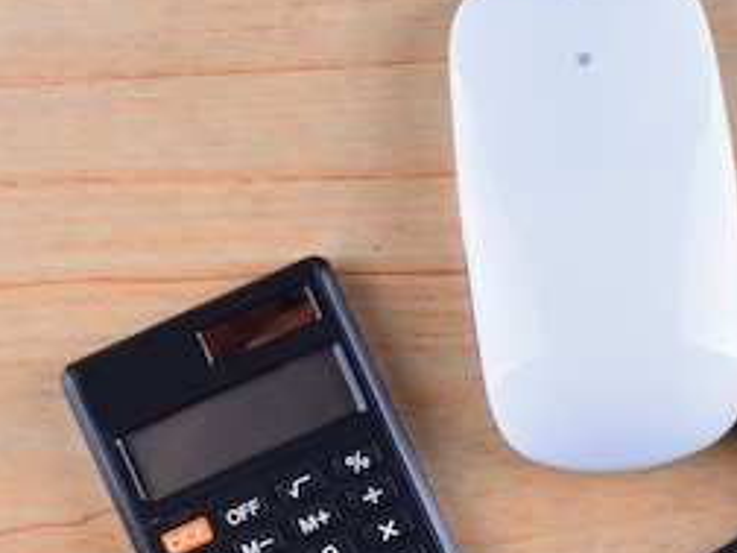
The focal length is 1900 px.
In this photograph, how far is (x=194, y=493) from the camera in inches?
22.0

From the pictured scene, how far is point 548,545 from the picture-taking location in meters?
0.57

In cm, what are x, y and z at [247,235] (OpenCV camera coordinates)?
(-4, -1, 58)

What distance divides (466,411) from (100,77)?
15cm

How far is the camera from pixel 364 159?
579 mm

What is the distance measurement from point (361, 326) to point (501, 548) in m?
0.08

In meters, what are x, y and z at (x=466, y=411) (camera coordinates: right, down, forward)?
(0.03, 0.04, 0.57)

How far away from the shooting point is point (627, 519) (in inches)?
22.5

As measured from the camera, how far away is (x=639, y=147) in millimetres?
540

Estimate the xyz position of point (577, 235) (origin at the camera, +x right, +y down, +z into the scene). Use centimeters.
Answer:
(6, -1, 54)

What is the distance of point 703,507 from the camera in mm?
571

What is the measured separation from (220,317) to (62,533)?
82mm

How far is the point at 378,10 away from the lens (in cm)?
58

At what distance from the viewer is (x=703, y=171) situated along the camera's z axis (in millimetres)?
541

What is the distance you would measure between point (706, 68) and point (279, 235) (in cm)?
13

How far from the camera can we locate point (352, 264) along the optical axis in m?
0.58

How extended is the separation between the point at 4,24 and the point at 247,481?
16cm
